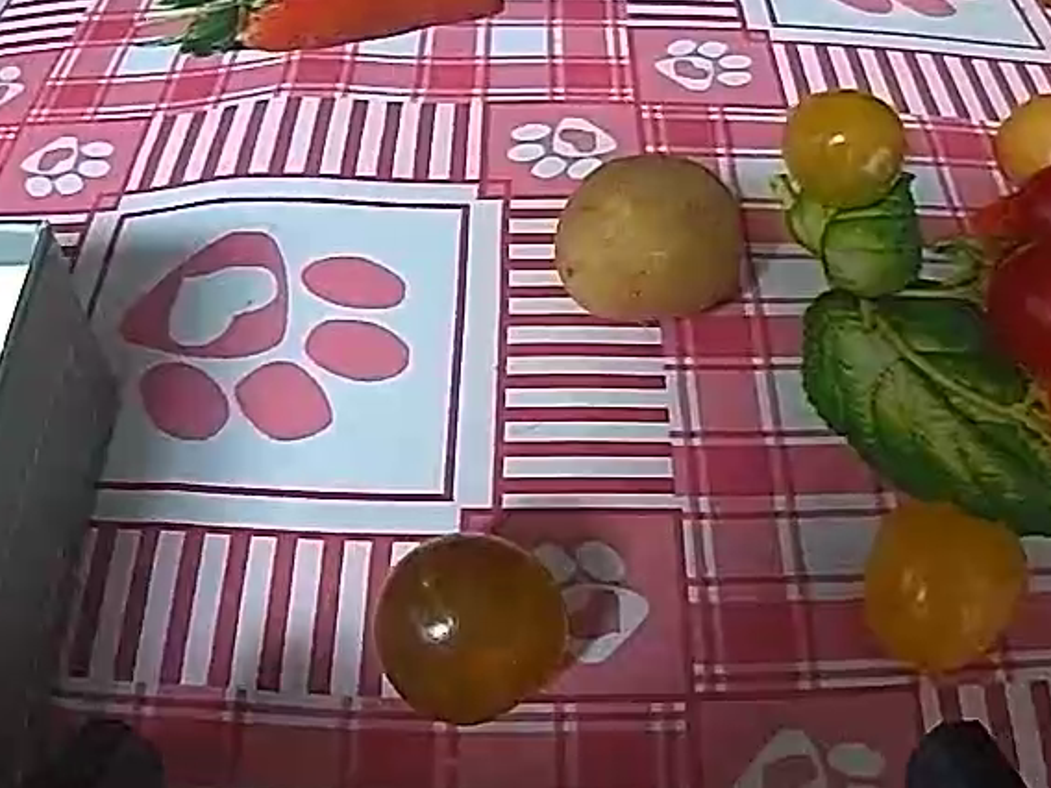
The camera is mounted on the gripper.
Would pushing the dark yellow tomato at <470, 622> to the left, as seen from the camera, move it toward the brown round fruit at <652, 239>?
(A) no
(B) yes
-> (A) no
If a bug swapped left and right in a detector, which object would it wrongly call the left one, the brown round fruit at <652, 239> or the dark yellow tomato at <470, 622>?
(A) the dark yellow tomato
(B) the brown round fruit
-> (B) the brown round fruit
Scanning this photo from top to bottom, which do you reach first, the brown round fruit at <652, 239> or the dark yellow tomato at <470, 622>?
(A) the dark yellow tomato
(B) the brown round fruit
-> (B) the brown round fruit
